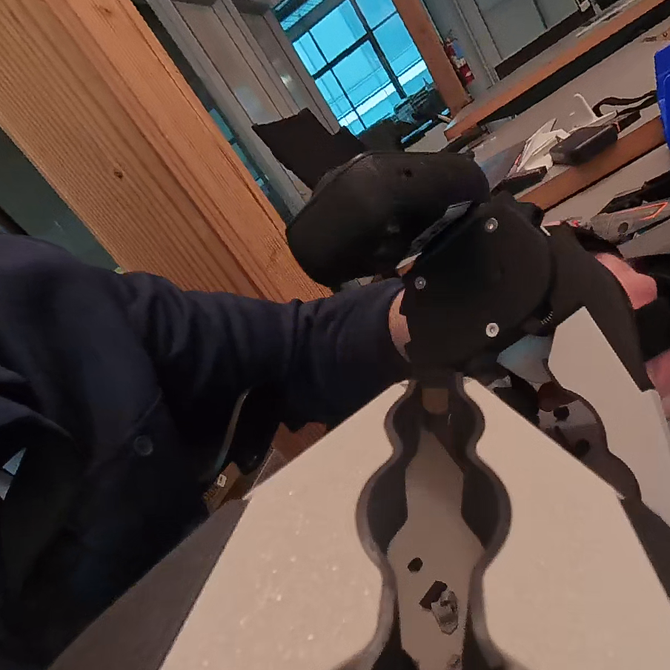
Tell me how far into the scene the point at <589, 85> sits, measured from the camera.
I'd estimate 1.431 m.
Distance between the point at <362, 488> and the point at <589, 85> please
Roughly 1.580 m.
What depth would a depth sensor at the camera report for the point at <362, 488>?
0.094 m, roughly.
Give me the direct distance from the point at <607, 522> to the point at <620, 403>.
Roughly 0.144 m in a straight line.
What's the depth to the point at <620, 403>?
0.209 m.
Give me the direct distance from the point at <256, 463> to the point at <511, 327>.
Best guess: 0.317 m.
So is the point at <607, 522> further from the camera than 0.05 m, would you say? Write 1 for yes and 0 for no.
1
